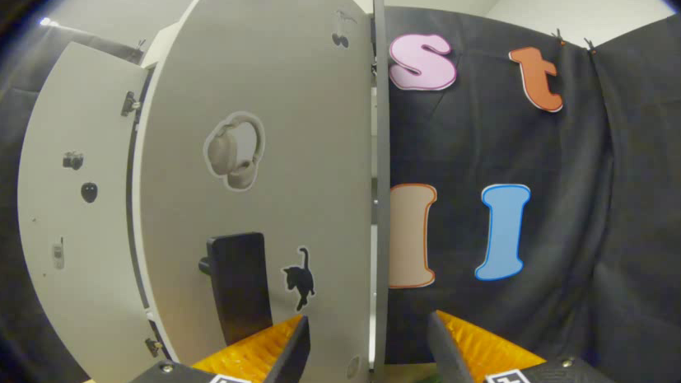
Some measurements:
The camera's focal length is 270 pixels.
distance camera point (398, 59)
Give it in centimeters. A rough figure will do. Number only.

66

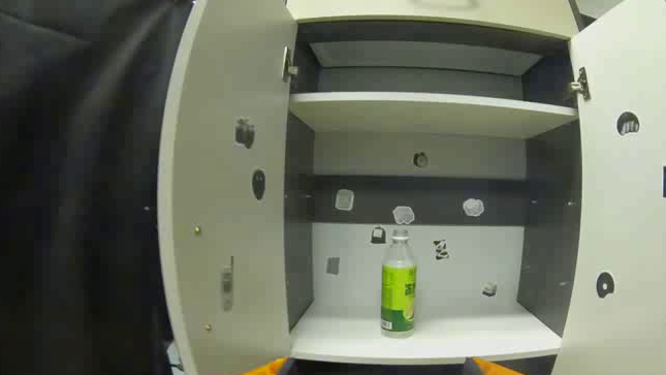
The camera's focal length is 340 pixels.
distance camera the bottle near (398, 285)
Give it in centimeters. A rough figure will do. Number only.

51

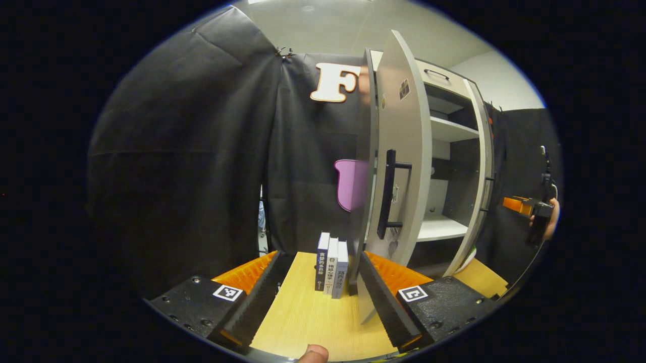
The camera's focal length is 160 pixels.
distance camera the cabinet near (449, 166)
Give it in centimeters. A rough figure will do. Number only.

63

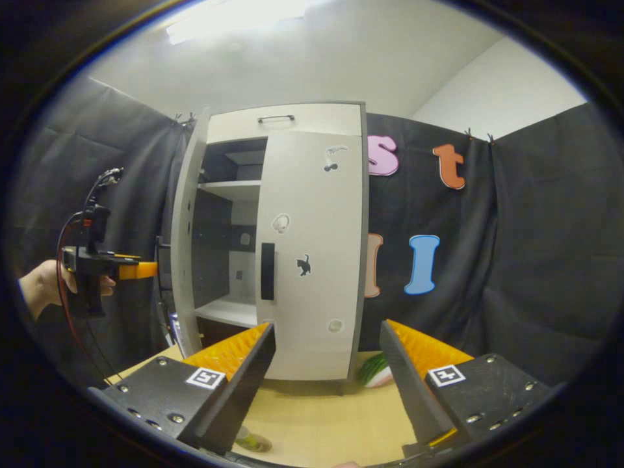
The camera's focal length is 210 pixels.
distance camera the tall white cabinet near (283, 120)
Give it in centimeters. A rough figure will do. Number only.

54

